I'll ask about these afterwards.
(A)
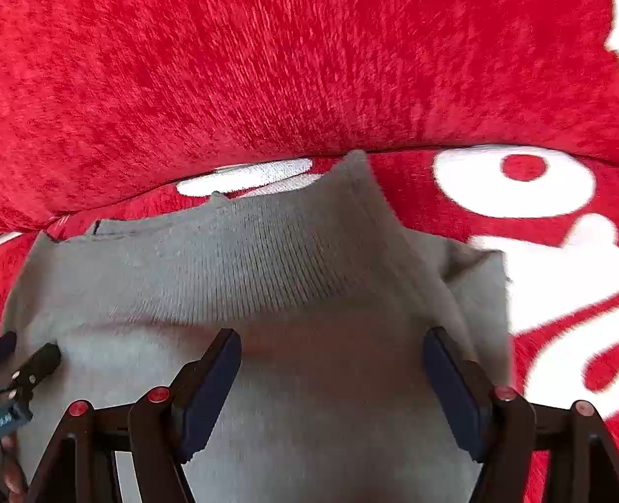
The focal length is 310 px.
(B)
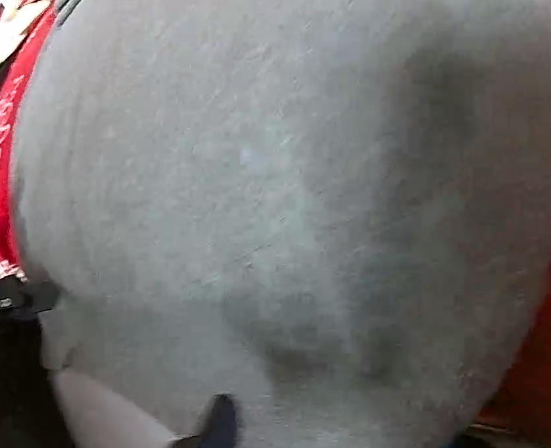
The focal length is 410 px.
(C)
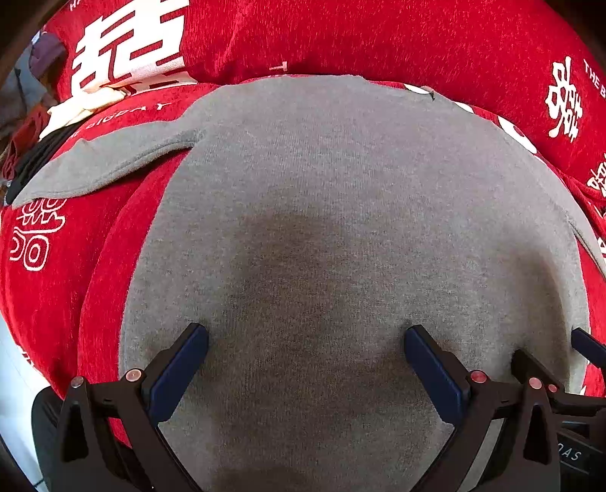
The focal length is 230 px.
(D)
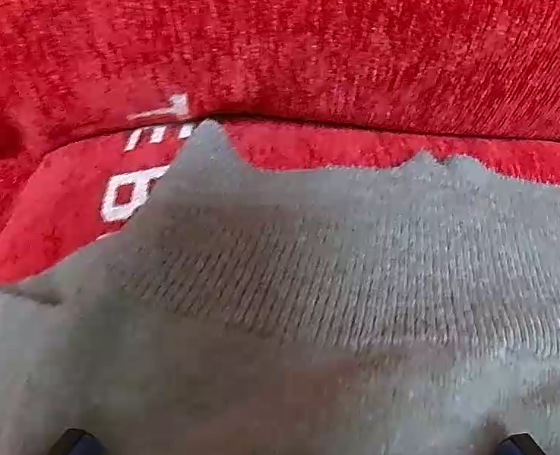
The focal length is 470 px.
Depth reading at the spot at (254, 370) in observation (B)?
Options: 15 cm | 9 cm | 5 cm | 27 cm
15 cm
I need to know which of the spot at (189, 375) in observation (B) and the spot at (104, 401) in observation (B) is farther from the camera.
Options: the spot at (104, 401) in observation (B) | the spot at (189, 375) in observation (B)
the spot at (104, 401) in observation (B)
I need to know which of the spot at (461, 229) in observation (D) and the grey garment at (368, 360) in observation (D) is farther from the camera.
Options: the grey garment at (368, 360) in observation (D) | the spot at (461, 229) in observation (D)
the spot at (461, 229) in observation (D)
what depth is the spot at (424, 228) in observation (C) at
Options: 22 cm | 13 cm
13 cm
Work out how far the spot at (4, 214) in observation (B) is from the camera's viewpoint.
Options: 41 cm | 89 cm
41 cm
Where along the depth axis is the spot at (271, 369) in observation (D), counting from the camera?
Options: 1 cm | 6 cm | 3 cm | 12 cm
12 cm
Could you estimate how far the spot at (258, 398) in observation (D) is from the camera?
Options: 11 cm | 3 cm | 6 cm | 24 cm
11 cm
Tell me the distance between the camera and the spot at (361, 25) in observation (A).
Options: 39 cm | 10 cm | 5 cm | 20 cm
10 cm
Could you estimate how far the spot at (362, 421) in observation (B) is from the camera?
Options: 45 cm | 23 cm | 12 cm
12 cm
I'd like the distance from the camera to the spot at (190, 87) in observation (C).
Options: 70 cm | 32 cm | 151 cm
32 cm
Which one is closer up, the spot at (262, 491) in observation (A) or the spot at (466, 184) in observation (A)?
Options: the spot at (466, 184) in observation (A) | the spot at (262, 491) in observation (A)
the spot at (262, 491) in observation (A)
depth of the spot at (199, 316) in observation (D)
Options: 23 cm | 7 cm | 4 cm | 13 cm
13 cm
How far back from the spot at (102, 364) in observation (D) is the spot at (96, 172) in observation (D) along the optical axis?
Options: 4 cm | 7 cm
7 cm
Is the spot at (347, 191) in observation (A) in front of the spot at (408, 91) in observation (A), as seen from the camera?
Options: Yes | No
No
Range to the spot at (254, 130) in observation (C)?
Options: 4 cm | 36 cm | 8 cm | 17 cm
17 cm
